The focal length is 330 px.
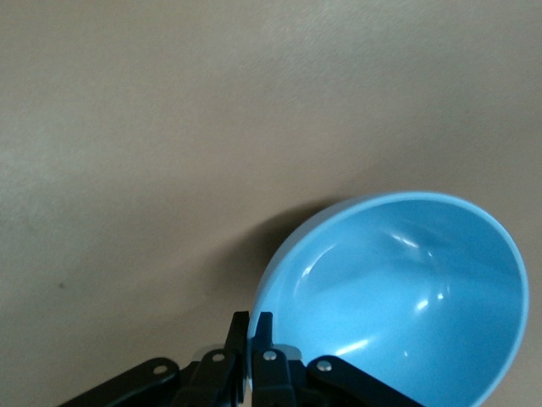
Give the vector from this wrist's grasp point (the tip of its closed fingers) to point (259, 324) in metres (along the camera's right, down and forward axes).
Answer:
(0.004, -0.011, -0.019)

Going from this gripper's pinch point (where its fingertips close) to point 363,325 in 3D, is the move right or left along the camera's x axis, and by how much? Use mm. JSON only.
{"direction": "right", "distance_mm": 64}

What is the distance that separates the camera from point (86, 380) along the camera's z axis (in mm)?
183

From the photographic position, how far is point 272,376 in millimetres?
105

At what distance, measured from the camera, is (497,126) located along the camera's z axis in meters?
0.194

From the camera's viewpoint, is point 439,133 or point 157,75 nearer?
point 157,75

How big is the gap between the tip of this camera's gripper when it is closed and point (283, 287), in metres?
0.028

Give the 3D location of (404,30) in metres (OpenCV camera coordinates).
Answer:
(0.068, -0.092, 0.170)

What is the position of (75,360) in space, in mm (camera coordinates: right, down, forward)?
(-109, 84, 179)

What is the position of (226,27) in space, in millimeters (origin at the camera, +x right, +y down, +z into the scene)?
(-22, -85, 154)

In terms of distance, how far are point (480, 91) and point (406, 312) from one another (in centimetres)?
13.5

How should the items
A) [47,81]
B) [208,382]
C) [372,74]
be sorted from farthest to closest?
[372,74] → [47,81] → [208,382]

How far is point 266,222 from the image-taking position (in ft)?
0.592

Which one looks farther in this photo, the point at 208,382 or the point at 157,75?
the point at 157,75

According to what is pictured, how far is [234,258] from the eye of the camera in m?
0.182

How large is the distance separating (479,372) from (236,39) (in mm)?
207

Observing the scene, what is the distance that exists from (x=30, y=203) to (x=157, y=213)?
5.8 centimetres

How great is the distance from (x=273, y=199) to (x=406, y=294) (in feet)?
0.317

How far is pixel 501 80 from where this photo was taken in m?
0.187

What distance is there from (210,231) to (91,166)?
66 mm

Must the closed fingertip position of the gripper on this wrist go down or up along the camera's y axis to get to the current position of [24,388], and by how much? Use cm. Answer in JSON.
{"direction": "down", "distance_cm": 3.6}

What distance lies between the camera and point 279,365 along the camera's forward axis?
11.3 centimetres

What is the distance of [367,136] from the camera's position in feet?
0.591

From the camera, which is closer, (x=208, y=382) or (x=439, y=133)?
(x=208, y=382)

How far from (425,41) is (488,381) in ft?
0.585

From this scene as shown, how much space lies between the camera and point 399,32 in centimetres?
17.0

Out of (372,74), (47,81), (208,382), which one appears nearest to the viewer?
(208,382)
